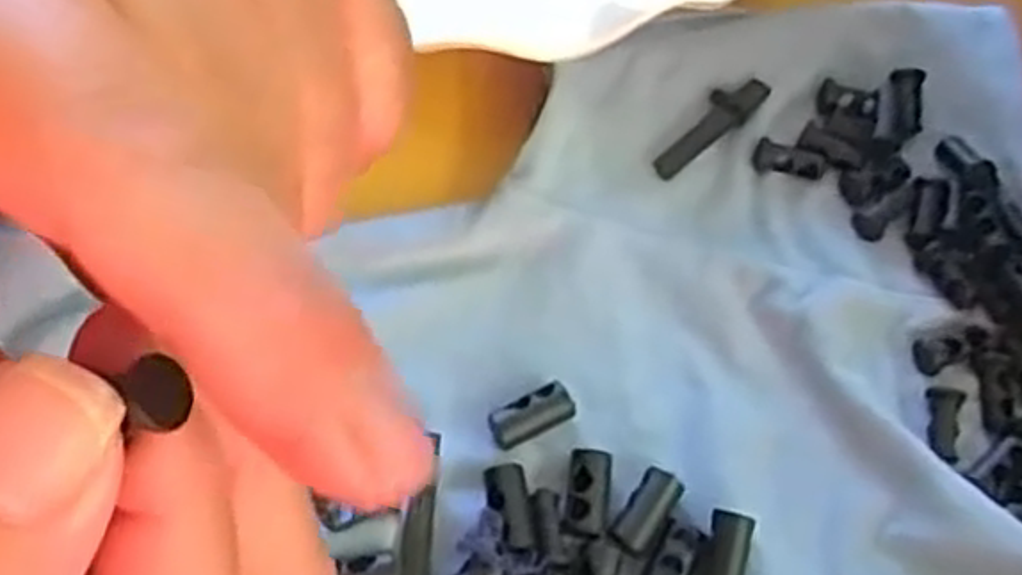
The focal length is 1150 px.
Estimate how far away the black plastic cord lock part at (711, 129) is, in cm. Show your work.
Opposite edges: (658, 177), (756, 79)
True span: about 3.4 cm
Span in pixels = sqrt((756 - 658)^2 + (177 - 79)^2) = 139 px
Distance from the camera = focal length * true span / span in pixels = 1150 * 3.4 / 139 = 28.1 cm
